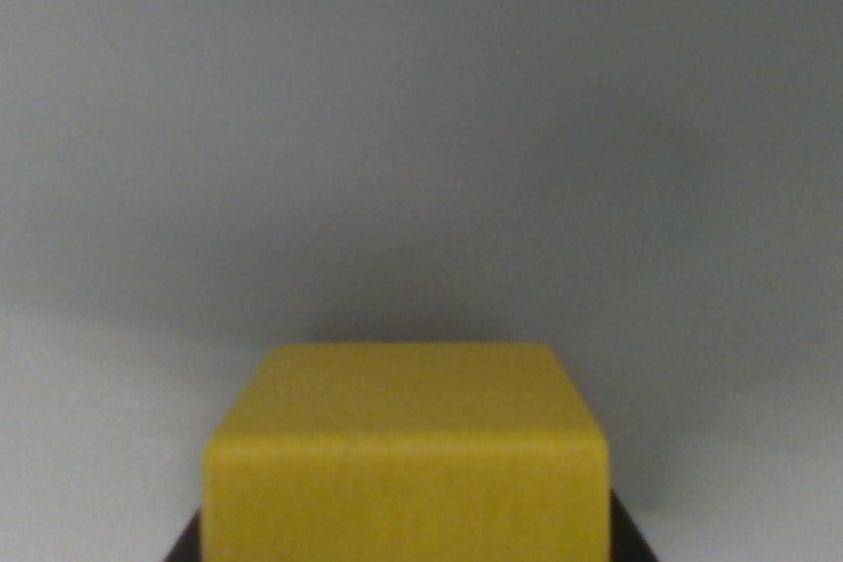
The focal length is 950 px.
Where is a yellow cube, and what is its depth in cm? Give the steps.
Pixel: (355, 453)
Edges: (205, 453), (606, 453)
Apparent span = 606 - 205 = 401 px
True span ≈ 4.3 cm
Distance = focal length · true span / apparent span = 950 · 4.3 / 401 = 10.2 cm
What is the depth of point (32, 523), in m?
0.153
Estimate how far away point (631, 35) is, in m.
0.146
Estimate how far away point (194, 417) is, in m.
0.151
